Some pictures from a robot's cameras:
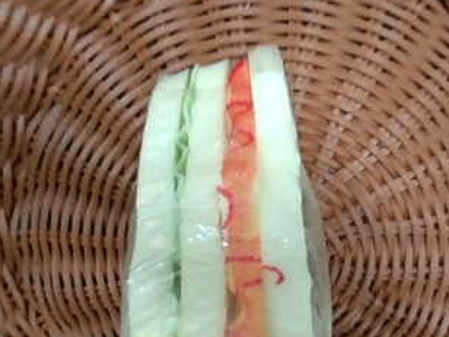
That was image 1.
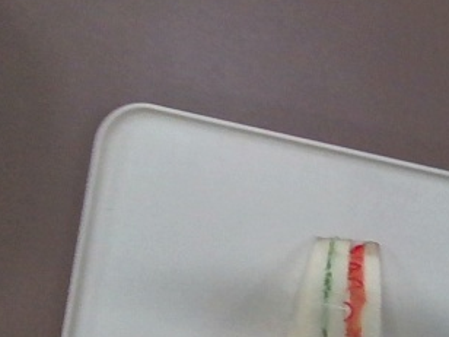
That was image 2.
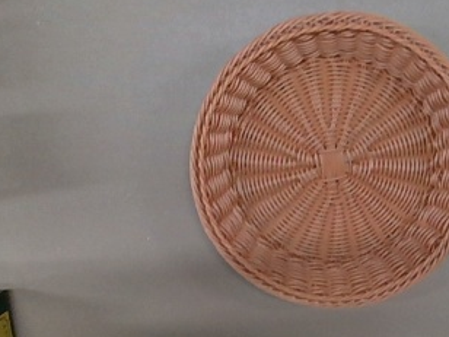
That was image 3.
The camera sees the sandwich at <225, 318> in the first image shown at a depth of 13.8 centimeters.
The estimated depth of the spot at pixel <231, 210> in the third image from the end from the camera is 15.9 centimeters.
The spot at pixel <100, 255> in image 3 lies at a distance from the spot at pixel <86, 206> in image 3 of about 5.8 centimeters.
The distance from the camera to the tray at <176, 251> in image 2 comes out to 41.8 centimeters.
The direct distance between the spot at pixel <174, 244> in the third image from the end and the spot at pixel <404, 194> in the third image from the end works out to 10.5 centimeters.
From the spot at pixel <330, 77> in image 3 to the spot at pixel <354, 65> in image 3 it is 2.8 centimeters.
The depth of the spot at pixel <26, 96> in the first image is 22.9 centimeters.
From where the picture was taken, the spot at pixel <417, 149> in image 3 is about 59.3 centimeters away.
